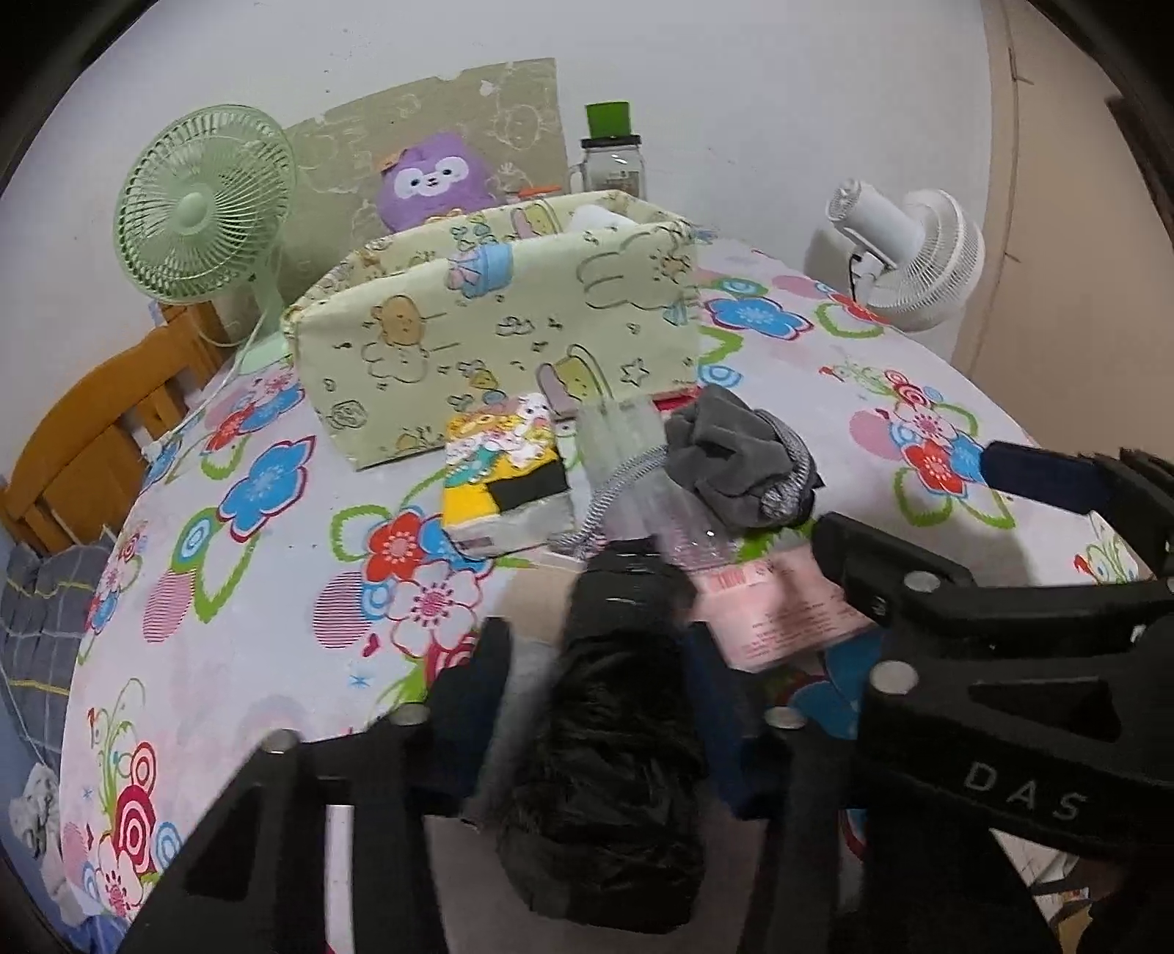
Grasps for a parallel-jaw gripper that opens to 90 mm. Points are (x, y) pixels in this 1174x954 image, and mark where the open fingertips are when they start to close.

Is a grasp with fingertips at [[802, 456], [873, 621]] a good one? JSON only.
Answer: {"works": false, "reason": "slips"}

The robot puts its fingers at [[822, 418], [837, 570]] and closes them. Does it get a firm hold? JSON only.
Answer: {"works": false, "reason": "slips"}

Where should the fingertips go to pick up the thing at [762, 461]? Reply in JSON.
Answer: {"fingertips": [[657, 424], [770, 575]]}

